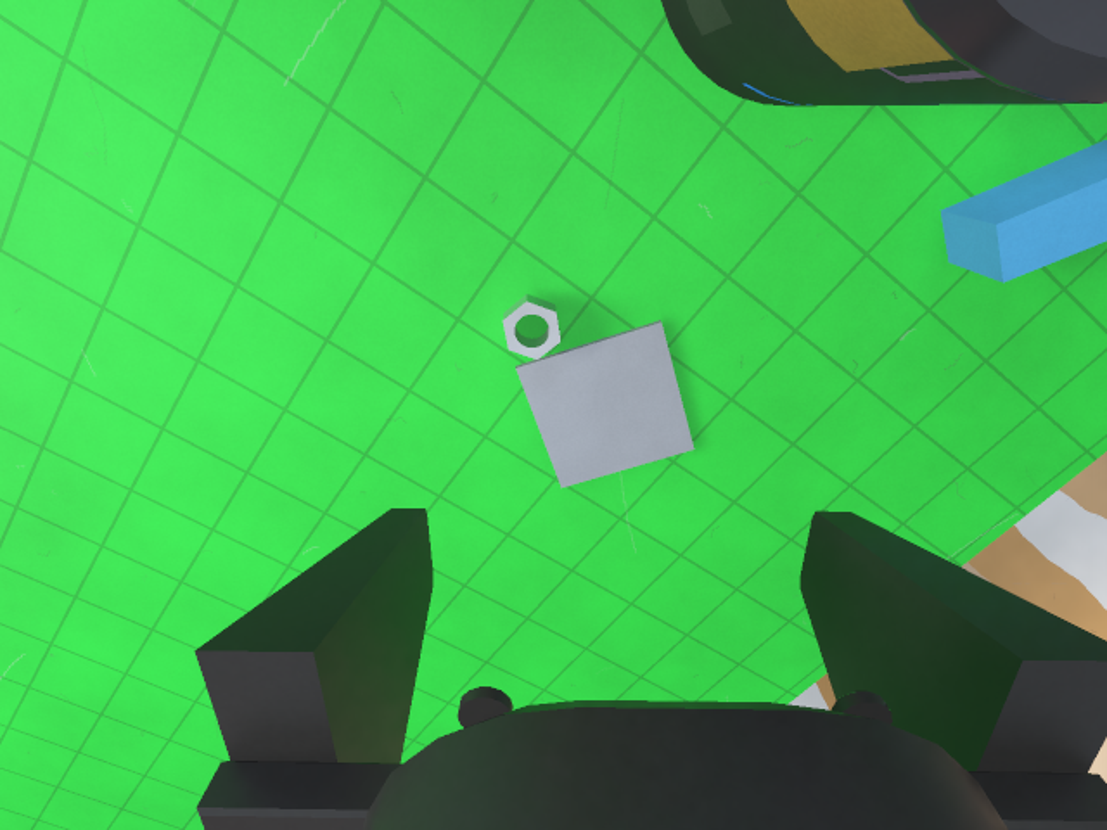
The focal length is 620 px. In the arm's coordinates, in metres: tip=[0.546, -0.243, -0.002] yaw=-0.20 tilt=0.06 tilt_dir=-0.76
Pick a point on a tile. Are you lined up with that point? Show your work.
Tile: pixel (607, 405)
Going straight down, the gripper lands at: (581, 363)
Error right in the image ≈ 0.009 m
Error up in the image ≈ -0.014 m
Image right, in the arm's axes = (cos(yaw), sin(yaw)) = (cos(-0.20), sin(-0.20)) = (0.980, -0.199)
Image up, in the arm's axes = (-sin(yaw), cos(yaw)) = (0.199, 0.980)
Move = error right × image right + error up × image up = 0.009 × (0.980, -0.199) + (-0.014) × (0.199, 0.980) = (0.006, -0.016) m
New position = tip + move = (0.546, -0.243) + (0.006, -0.016) = (0.552, -0.259) m
Distance to move = √(0.006² + (-0.016)²) = 0.017 m
Lined up (within 0.02 m)? 0.017 < 0.02, so yes
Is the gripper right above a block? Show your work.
Block: pixel (1031, 218)
Going straight down, the gripper lands at: (581, 363)
Error right in the image ≈ 0.113 m
Error up in the image ≈ 0.047 m
Image right, in the arm's axes = (cos(yaw), sin(yaw)) = (cos(-0.20), sin(-0.20)) = (0.980, -0.199)
Image up, in the arm's axes = (-sin(yaw), cos(yaw)) = (0.199, 0.980)
Move = error right × image right + error up × image up = 0.113 × (0.980, -0.199) + 0.047 × (0.199, 0.980) = (0.120, 0.024) m
New position = tip + move = (0.546, -0.243) + (0.120, 0.024) = (0.666, -0.219) m
Distance to move = √(0.120² + 0.024²) = 0.122 m
Lined up (within 0.02 m)? 0.122 ≥ 0.02, so no
